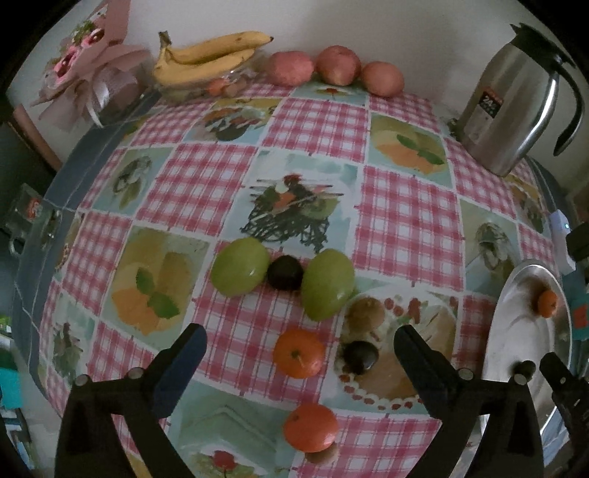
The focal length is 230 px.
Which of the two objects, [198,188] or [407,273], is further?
[198,188]

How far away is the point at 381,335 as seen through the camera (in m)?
0.174

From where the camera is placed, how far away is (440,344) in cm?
16.8

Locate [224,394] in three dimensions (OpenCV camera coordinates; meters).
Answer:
(-0.062, 0.114, 0.158)

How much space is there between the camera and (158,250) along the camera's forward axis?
20.4 cm

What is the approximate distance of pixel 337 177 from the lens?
9.02 inches

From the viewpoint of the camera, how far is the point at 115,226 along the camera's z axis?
0.217 meters

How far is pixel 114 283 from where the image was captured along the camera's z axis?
0.192 meters

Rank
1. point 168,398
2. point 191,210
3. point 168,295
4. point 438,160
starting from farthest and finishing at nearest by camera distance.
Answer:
point 438,160 → point 191,210 → point 168,295 → point 168,398

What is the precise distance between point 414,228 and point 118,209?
0.358m

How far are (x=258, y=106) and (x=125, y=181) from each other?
0.741 ft

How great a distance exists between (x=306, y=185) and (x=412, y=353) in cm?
18.8

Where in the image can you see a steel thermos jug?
(515,99)

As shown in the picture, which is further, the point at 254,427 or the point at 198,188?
the point at 198,188

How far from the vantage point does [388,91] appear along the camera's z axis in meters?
0.274

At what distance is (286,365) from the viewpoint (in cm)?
14.6

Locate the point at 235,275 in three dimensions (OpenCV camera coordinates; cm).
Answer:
(-4.6, 1.2, 16.1)

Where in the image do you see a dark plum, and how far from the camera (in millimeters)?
(285, 273), 174 millimeters

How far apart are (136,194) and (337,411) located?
33.1 centimetres

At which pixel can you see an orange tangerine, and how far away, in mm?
(299, 353), 145 mm
